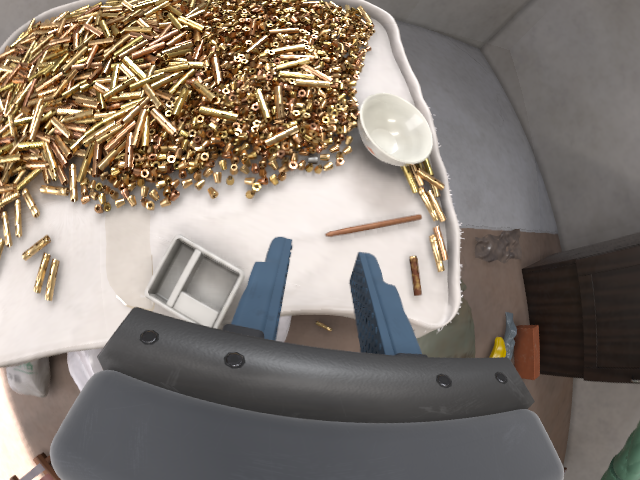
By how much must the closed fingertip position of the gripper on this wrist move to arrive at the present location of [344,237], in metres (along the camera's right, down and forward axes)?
(0.029, -0.015, 0.194)

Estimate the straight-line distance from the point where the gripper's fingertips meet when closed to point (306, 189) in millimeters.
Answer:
209

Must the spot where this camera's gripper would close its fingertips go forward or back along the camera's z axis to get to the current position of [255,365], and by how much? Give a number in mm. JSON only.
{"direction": "back", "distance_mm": 97}

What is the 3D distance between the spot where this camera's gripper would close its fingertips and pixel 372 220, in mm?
225

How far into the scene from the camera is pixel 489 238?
103.5 cm

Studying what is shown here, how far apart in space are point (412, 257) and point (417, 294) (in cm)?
5.0

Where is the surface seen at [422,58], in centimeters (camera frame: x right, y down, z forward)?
(53.4, -94.6, 118.3)

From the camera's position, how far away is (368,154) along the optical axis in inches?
15.17

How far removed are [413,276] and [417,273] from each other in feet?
0.034

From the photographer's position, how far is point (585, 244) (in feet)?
3.551

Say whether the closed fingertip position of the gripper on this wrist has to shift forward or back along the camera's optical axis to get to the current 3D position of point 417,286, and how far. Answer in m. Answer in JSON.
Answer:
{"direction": "forward", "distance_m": 0.200}

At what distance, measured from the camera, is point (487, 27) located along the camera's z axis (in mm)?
1239

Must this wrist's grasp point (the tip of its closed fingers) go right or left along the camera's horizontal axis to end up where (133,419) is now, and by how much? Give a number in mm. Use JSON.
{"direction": "left", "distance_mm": 34}

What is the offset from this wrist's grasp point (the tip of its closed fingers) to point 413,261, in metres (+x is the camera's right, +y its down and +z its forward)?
(0.123, 0.017, 0.206)

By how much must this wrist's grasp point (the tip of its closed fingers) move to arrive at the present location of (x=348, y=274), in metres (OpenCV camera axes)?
(0.034, 0.031, 0.186)

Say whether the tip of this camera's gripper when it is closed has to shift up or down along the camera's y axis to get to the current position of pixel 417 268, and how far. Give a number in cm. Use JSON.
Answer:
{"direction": "down", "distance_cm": 2.6}

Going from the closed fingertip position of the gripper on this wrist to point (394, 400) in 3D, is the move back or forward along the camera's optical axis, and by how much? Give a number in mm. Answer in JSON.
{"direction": "back", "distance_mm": 100}

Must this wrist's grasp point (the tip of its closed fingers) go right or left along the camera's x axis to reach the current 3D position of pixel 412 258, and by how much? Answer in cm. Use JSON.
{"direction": "right", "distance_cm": 12.2}

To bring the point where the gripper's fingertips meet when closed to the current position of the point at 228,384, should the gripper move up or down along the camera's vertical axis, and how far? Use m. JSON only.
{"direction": "down", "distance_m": 0.017}
